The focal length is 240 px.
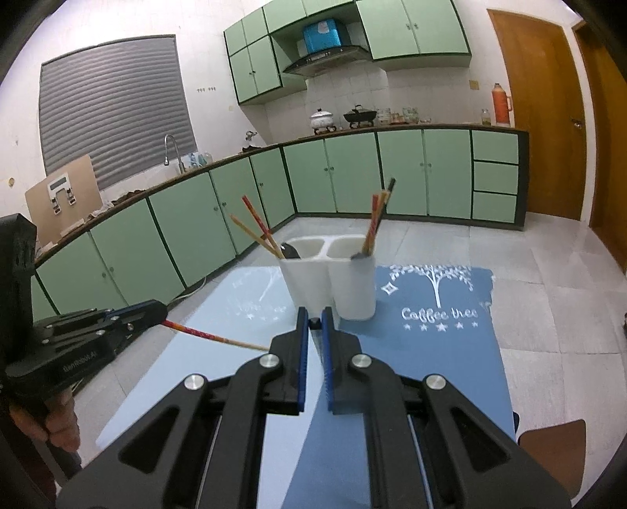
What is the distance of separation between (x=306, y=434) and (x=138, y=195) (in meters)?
1.50

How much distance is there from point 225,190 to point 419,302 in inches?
63.72

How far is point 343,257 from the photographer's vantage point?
0.38m

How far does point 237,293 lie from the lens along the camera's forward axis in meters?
0.52

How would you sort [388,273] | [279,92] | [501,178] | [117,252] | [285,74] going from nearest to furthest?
[388,273] → [117,252] → [501,178] → [285,74] → [279,92]

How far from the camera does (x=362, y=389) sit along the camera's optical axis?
0.07 meters

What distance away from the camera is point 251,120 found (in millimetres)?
2397

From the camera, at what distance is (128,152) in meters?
1.37

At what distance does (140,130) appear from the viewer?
1407 mm

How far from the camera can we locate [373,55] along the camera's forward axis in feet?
4.36

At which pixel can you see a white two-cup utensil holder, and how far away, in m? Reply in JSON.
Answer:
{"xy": [329, 274], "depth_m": 0.350}

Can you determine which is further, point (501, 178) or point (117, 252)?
point (501, 178)

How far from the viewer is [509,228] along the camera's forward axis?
4.578 feet

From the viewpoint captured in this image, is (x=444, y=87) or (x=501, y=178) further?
(x=444, y=87)

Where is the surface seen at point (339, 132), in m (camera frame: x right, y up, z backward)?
(0.208, 1.016, -1.778)

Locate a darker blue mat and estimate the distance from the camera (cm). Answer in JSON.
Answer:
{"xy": [431, 352], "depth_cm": 29.1}

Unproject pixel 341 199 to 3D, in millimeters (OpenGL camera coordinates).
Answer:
(242, 504, -2110)

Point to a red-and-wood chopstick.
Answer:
[213,337]

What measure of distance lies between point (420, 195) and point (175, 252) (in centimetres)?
182.1

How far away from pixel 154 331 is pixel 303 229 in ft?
4.83
